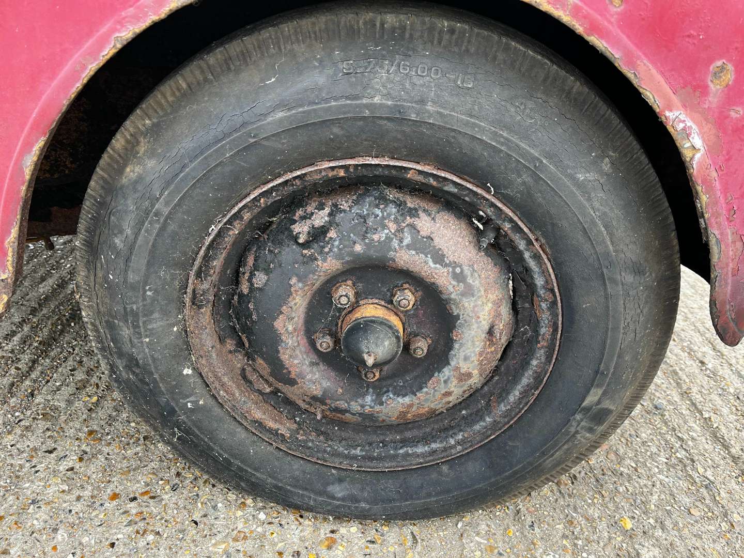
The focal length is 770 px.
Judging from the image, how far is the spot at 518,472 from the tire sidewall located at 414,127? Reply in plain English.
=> It comes to 18.9 inches.
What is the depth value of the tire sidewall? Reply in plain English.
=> Its depth is about 33.9 inches.
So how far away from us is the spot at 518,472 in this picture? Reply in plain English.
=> Around 40.5 inches.
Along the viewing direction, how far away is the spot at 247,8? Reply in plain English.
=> 41.3 inches or so.
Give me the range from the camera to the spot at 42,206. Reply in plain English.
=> Around 49.6 inches.
